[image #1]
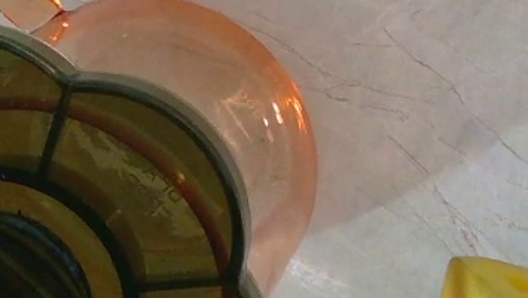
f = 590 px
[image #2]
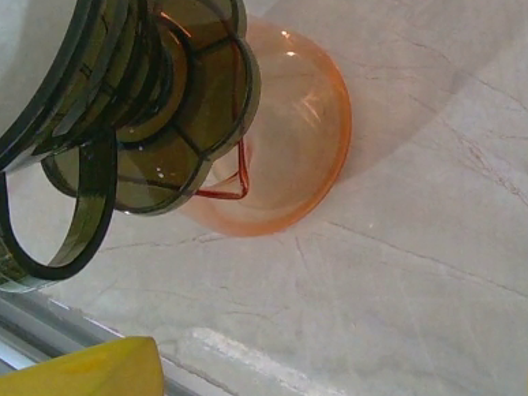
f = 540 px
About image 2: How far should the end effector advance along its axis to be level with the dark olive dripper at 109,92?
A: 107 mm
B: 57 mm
B

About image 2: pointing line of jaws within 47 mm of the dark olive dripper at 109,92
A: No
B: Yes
A

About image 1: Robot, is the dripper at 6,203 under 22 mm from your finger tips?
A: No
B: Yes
A

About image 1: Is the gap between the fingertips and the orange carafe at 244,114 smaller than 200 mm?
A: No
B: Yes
B

